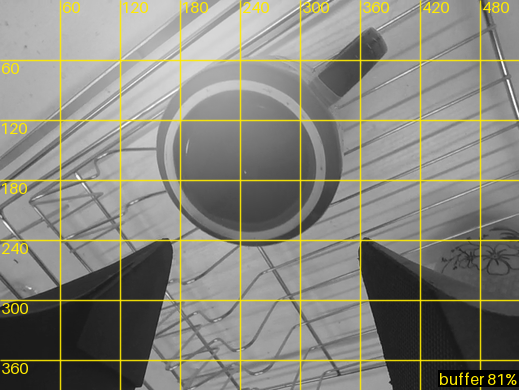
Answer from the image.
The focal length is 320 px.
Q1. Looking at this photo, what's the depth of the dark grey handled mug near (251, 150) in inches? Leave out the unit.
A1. 5.2

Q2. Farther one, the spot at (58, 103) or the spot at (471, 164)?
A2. spot at (58, 103)

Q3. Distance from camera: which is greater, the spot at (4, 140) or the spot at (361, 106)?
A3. spot at (4, 140)

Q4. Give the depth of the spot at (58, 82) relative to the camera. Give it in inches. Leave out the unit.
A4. 10.1

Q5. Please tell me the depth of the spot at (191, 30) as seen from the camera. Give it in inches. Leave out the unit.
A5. 8.8

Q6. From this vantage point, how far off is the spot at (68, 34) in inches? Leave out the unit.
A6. 9.5

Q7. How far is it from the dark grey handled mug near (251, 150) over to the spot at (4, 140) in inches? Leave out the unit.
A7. 11.1

